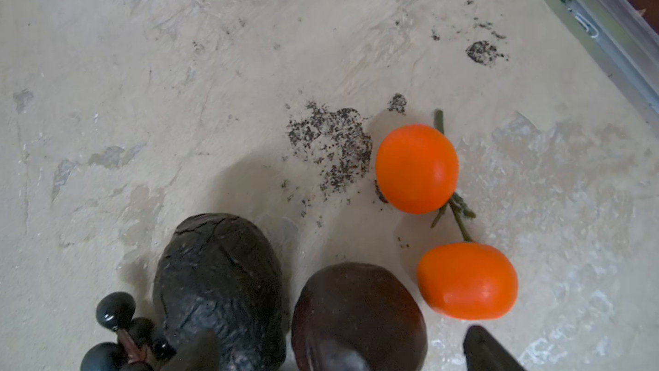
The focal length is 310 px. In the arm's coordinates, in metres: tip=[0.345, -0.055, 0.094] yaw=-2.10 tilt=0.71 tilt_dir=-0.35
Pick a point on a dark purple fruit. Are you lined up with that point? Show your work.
Dark purple fruit: at (357, 335)
Where the gripper would land, going straight down: (350, 325)
Error right in the picture ~ 0.003 m
Error up in the picture ~ -0.003 m
Picture right, in the arm's axes = (cos(yaw), sin(yaw)) = (cos(-2.10), sin(-2.10)) = (-0.505, -0.863)
Picture up, in the arm's axes = (-sin(yaw), cos(yaw)) = (0.863, -0.505)
Move = error right * picture right + error up * picture up = 0.003 * (-0.505, -0.863) + (-0.003) * (0.863, -0.505) = (-0.004, -0.001) m
New position = tip + move = (0.345, -0.055) + (-0.004, -0.001) = (0.341, -0.056) m
Distance to move = sqrt((-0.004)**2 + (-0.001)**2) = 0.004 m
Lined up (within 0.02 m)? 0.004 < 0.02, so yes
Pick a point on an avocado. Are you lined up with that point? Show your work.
Avocado: at (223, 277)
Where the gripper would land, going straight down: (350, 325)
Error right in the picture ~ -0.055 m
Error up in the picture ~ 0.015 m
Picture right, in the arm's axes = (cos(yaw), sin(yaw)) = (cos(-2.10), sin(-2.10)) = (-0.505, -0.863)
Picture up, in the arm's axes = (-sin(yaw), cos(yaw)) = (0.863, -0.505)
Move = error right * picture right + error up * picture up = -0.055 * (-0.505, -0.863) + 0.015 * (0.863, -0.505) = (0.041, 0.040) m
New position = tip + move = (0.345, -0.055) + (0.041, 0.040) = (0.386, -0.015) m
Distance to move = sqrt(0.041**2 + 0.040**2) = 0.057 m
Lined up (within 0.02 m)? 0.057 >= 0.02, so no
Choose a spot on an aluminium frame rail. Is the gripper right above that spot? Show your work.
Aluminium frame rail: at (617, 22)
Where the gripper would land, going straight down: (350, 325)
Error right in the picture ~ 0.168 m
Error up in the picture ~ 0.164 m
Picture right, in the arm's axes = (cos(yaw), sin(yaw)) = (cos(-2.10), sin(-2.10)) = (-0.505, -0.863)
Picture up, in the arm's axes = (-sin(yaw), cos(yaw)) = (0.863, -0.505)
Move = error right * picture right + error up * picture up = 0.168 * (-0.505, -0.863) + 0.164 * (0.863, -0.505) = (0.057, -0.228) m
New position = tip + move = (0.345, -0.055) + (0.057, -0.228) = (0.402, -0.283) m
Distance to move = sqrt(0.057**2 + (-0.228)**2) = 0.235 m
Lined up (within 0.02 m)? 0.235 >= 0.02, so no
